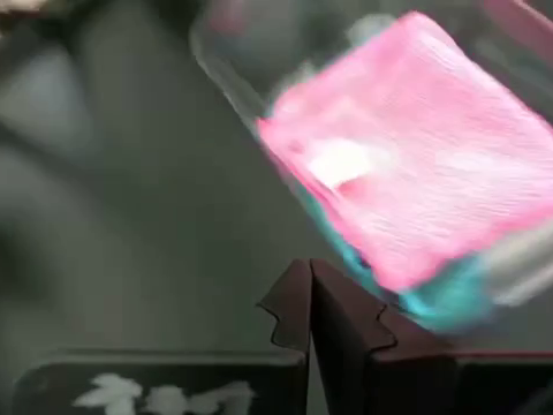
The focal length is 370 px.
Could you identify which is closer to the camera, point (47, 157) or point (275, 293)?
point (275, 293)

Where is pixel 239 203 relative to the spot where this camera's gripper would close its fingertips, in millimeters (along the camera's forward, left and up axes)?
(234, 43, 23)

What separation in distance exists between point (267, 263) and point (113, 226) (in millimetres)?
179

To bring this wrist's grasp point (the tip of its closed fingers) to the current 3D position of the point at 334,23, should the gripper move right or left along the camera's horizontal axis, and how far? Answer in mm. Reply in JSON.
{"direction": "right", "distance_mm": 47}

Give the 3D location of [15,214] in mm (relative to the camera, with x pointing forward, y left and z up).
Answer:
(444, 316, -9)

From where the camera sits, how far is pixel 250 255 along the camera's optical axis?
12.80 inches

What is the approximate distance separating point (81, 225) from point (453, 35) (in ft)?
1.334

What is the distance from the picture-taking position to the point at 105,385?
0.035 m

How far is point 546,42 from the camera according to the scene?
0.937 feet

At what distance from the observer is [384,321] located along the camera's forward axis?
67 mm

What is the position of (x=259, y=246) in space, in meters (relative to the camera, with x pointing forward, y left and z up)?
(0.324, 0.015, -0.034)

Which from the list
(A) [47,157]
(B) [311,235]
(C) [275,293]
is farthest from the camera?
(A) [47,157]

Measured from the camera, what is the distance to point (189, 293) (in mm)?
336

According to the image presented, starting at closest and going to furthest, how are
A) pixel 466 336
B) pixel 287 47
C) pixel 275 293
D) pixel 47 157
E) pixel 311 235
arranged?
pixel 275 293, pixel 466 336, pixel 311 235, pixel 287 47, pixel 47 157

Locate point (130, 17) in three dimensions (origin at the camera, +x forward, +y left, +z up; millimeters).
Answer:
(464, 183, 238)

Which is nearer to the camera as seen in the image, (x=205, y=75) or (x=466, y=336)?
(x=466, y=336)

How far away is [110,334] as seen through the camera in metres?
0.353

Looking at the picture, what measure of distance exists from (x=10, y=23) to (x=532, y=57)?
0.569m

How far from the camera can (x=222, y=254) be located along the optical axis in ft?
1.097

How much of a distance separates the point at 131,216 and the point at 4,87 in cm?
33.0

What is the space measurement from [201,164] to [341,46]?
0.173m

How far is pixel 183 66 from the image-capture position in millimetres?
412

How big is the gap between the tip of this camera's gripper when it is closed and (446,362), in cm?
7.2

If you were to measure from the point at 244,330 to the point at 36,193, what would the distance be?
1.040 feet

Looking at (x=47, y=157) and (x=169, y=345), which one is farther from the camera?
(x=47, y=157)

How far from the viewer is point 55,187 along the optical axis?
1.419ft

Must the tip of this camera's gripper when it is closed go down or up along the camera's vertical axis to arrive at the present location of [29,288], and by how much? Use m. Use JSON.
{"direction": "down", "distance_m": 0.070}
